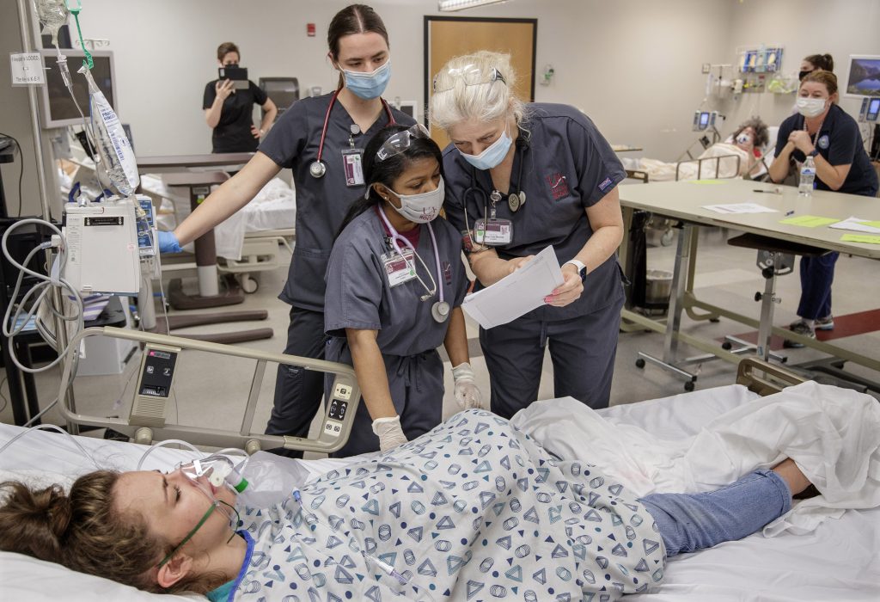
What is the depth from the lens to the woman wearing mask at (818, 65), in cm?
430.1
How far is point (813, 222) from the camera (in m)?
3.004
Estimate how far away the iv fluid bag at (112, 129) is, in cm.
163.4
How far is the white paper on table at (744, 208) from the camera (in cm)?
331.2
